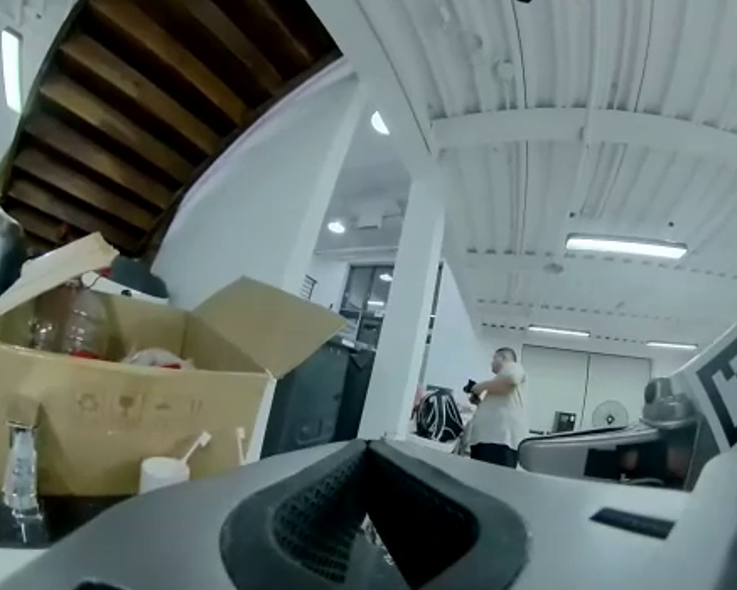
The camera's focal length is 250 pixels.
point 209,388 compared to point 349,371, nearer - Point 209,388.
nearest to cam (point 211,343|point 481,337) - Point 211,343.
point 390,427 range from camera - 1.35 metres.
